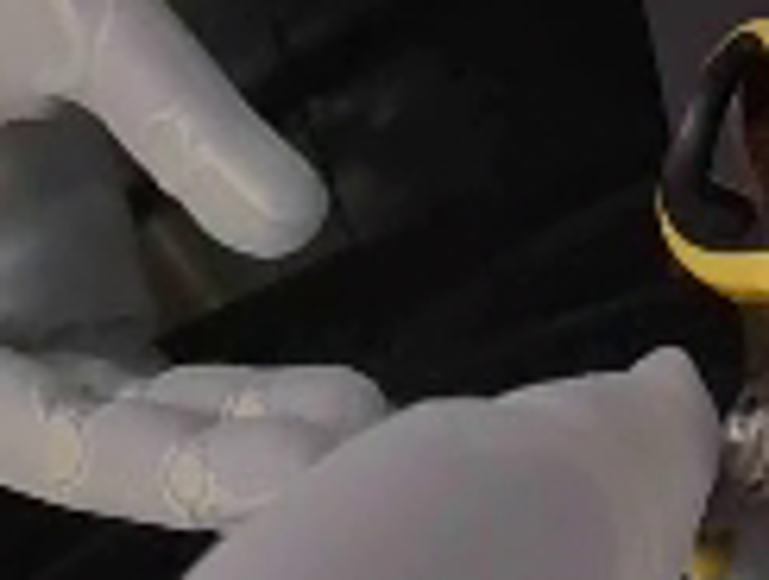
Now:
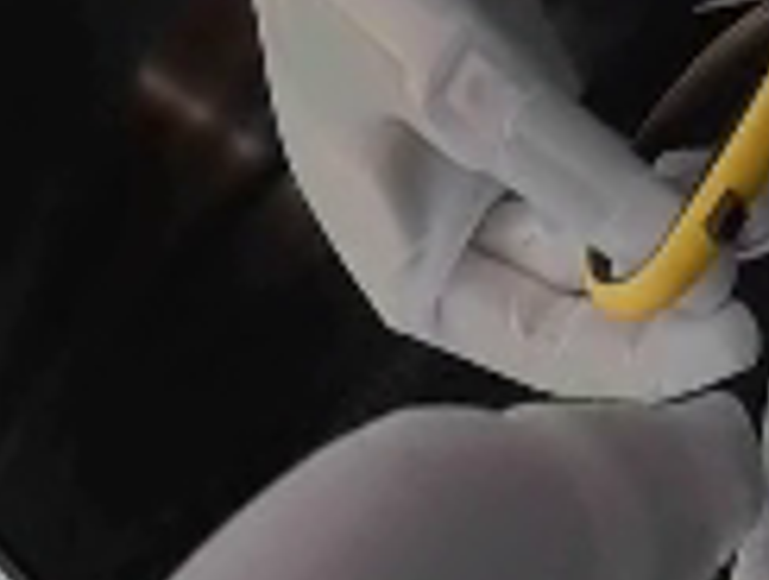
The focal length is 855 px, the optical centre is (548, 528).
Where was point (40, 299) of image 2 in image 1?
out of view
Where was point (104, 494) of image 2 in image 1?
out of view
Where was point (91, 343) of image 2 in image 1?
out of view
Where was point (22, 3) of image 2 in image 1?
out of view
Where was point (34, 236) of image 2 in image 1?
out of view
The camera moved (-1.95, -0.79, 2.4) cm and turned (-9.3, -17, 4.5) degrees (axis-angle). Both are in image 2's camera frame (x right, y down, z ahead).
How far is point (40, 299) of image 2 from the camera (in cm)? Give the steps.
In image 1: out of view, so can't triangulate
Estimated depth ≈ 118.1 cm
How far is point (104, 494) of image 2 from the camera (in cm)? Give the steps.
In image 1: out of view, so can't triangulate
Estimated depth ≈ 137.6 cm
